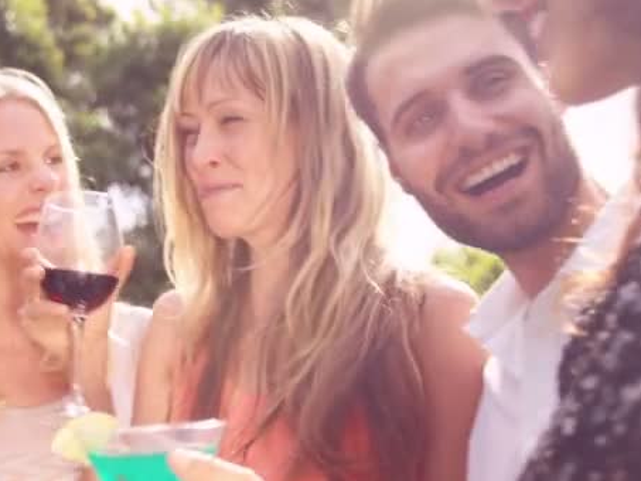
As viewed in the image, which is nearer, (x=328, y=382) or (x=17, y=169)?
(x=328, y=382)

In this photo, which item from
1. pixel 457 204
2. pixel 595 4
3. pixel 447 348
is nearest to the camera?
pixel 595 4

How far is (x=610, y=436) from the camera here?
2.03ft

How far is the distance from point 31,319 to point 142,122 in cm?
153

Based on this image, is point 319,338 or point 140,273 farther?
point 140,273

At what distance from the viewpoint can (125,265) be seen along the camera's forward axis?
1.33 metres

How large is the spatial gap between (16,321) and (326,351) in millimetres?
700

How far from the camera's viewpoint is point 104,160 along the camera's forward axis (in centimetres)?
271

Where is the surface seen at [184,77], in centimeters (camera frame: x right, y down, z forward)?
(-13, -16, 117)

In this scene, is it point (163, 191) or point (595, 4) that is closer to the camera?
point (595, 4)

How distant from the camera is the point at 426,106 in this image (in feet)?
2.85

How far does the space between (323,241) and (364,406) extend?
0.58 ft

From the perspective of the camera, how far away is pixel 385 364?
109 centimetres

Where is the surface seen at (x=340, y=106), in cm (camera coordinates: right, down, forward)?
(2, -13, 118)

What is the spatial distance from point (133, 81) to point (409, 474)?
258 cm

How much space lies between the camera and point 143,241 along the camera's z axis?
96.5 inches

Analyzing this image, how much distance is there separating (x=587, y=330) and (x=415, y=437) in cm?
40

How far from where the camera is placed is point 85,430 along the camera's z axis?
2.78ft

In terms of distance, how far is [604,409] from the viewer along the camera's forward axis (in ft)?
2.08

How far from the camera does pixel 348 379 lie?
1.09 m

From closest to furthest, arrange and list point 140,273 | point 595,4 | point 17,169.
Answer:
point 595,4
point 17,169
point 140,273

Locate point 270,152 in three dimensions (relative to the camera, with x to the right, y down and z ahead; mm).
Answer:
(-48, -85, 1140)

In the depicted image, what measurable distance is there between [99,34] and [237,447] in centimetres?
338
